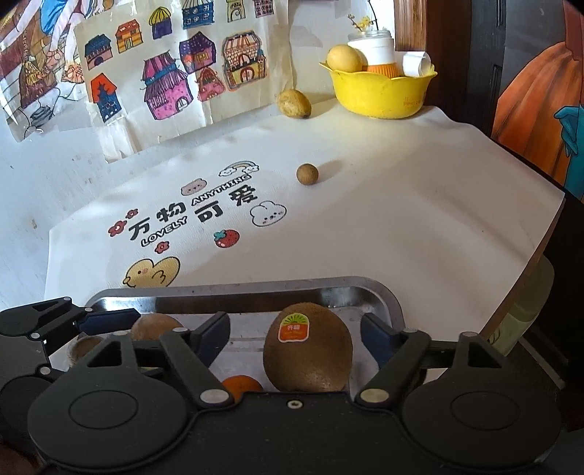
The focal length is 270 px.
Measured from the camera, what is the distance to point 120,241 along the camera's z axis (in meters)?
0.31

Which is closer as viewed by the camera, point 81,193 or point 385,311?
point 385,311

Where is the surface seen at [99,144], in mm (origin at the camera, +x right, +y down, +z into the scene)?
(-327, -179, 345)

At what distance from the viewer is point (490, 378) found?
0.06 m

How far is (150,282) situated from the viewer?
259 millimetres

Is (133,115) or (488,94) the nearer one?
(133,115)

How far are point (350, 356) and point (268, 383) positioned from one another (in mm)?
66

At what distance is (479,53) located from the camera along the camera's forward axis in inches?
16.85

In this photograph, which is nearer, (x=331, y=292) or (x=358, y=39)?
(x=331, y=292)

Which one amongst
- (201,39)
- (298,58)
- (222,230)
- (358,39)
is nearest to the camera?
(222,230)

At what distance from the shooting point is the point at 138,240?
0.30 m

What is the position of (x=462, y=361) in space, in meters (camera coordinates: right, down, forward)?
(0.051, 0.033, 0.067)

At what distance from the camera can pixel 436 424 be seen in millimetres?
44

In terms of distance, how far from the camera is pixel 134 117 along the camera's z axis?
352mm

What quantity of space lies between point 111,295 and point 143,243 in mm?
89

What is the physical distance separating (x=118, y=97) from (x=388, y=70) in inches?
17.72

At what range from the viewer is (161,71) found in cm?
32.6

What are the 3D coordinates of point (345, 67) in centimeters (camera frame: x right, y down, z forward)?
(8.2, -29.8, 36.5)

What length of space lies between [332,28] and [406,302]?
0.54m

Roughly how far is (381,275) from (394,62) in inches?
15.27

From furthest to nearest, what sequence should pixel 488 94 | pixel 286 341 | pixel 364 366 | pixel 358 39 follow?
pixel 488 94, pixel 358 39, pixel 364 366, pixel 286 341

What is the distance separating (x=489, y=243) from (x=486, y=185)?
12.3cm

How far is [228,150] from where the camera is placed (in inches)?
16.61
